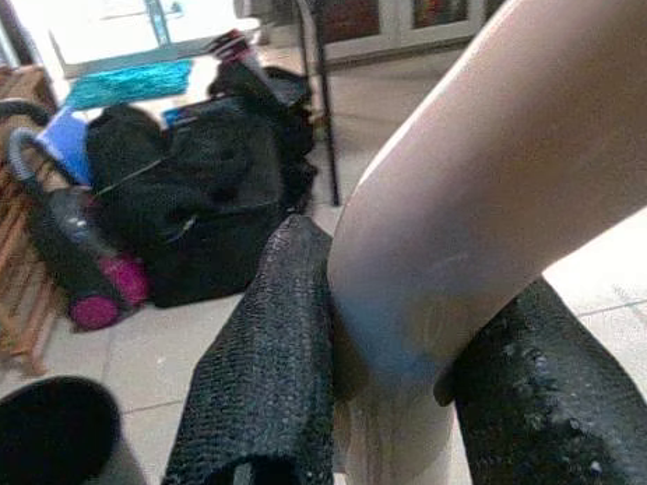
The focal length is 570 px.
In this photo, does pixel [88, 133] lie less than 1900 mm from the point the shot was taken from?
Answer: Yes.
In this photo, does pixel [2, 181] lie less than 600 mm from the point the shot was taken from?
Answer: No.
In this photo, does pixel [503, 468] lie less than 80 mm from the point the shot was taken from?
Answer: Yes.
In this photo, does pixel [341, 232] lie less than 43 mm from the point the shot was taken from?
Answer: No.
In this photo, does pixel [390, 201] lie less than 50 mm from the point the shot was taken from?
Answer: No.
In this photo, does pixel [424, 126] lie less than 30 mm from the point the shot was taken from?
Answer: No.
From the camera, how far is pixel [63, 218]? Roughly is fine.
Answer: Approx. 1109 mm.
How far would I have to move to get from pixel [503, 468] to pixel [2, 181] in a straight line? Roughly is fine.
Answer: Approx. 1265 mm.
